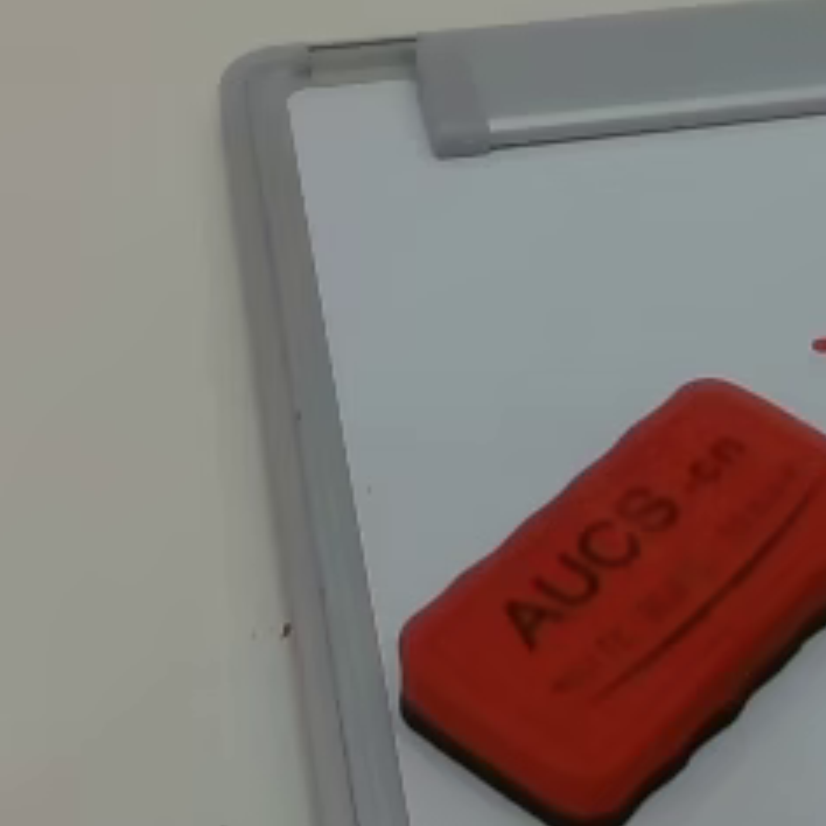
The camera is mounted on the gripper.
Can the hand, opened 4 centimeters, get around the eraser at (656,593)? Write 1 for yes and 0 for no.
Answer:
0
